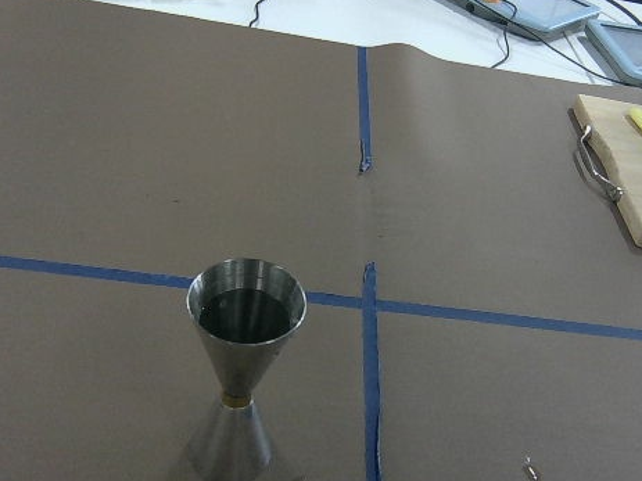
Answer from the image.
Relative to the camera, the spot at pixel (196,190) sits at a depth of 20 inches.
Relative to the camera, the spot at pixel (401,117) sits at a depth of 25 inches.
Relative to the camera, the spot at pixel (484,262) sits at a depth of 19 inches.
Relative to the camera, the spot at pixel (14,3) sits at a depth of 27 inches.
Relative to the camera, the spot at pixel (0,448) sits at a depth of 13 inches.
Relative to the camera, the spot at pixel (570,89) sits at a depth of 29 inches.
